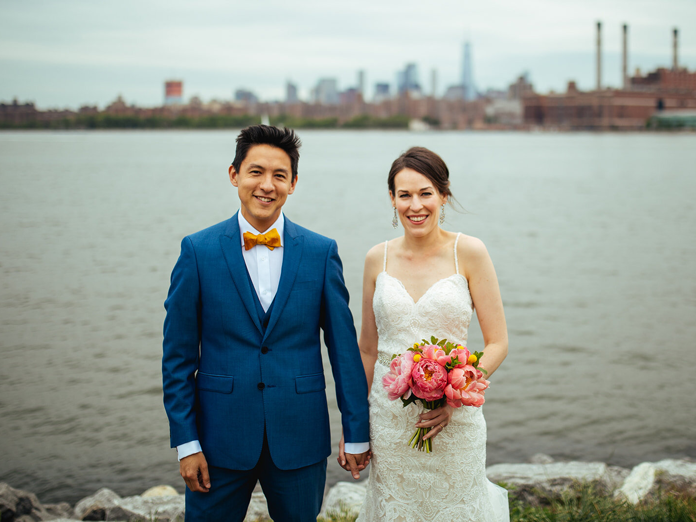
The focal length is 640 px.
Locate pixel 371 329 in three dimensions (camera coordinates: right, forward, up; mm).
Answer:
(143, 3835, -413)

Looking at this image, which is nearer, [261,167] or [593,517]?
[261,167]

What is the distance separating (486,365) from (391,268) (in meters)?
0.79

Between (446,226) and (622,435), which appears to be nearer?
(622,435)

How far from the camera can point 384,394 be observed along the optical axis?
11.8ft

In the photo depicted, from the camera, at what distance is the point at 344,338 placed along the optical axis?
3.17m

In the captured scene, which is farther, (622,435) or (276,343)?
(622,435)

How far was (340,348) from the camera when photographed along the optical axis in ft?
10.4

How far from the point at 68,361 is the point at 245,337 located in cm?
947

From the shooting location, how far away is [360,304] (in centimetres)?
1329

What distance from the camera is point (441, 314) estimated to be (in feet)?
11.7

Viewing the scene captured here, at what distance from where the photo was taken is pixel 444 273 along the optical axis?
3.63 metres

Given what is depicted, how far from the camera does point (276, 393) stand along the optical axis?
3.05 metres

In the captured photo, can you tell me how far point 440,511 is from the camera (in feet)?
11.6

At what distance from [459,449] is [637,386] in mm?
7893

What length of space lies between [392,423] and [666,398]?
7805 millimetres

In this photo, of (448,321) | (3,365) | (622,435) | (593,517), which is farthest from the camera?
(3,365)

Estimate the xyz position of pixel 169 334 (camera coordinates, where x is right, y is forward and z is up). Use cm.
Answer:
(-84, 298, -35)

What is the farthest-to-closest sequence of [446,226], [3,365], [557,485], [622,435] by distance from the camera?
[446,226]
[3,365]
[622,435]
[557,485]

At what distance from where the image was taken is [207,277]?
3.02m

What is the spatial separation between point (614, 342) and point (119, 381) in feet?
29.5

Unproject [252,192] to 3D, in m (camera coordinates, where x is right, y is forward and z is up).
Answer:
(-0.45, 3.03, 0.33)

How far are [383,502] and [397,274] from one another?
1.28 metres
